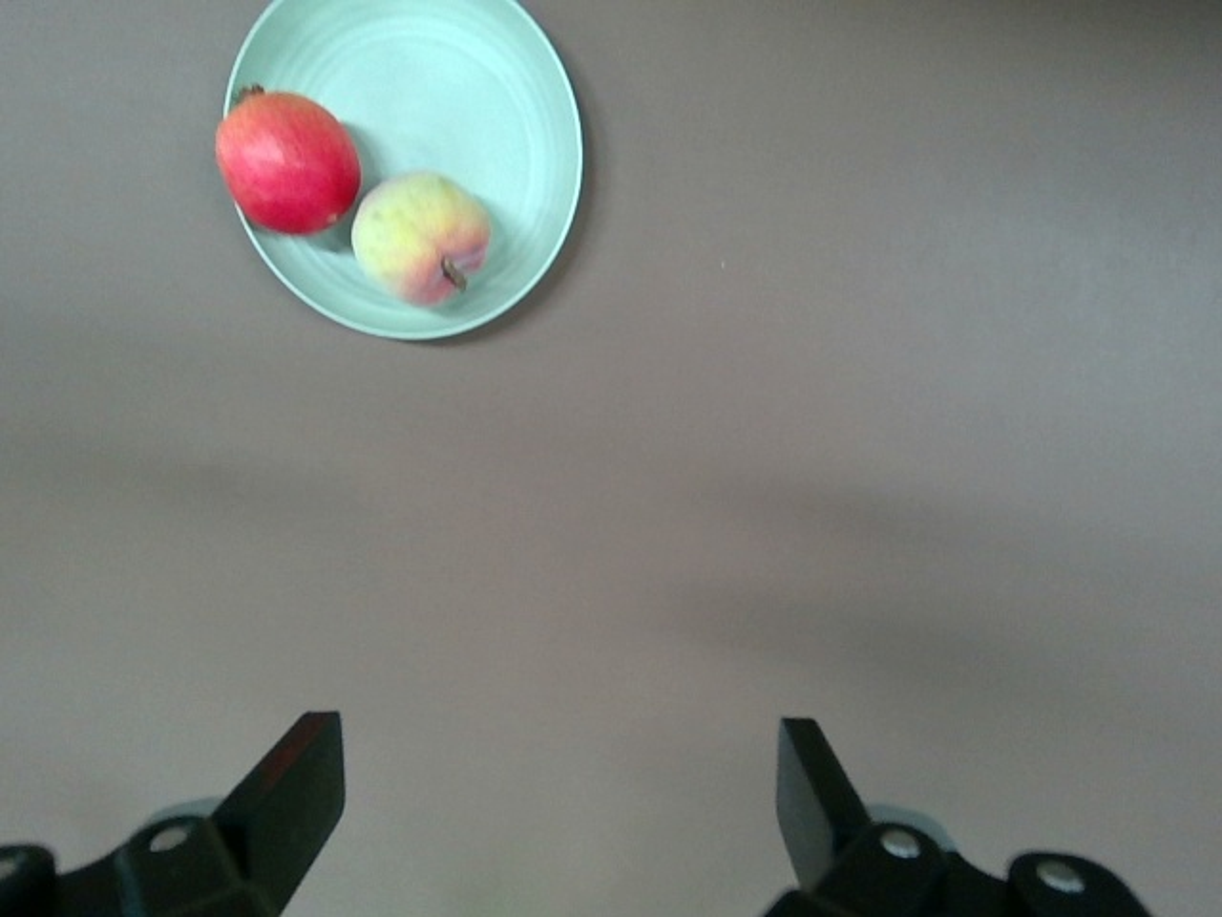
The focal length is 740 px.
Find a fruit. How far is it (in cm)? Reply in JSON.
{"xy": [287, 157], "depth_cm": 42.2}
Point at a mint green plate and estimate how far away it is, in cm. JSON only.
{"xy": [451, 86], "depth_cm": 47.2}
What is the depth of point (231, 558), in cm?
54.7
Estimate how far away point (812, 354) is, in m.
0.50
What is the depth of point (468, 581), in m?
0.55
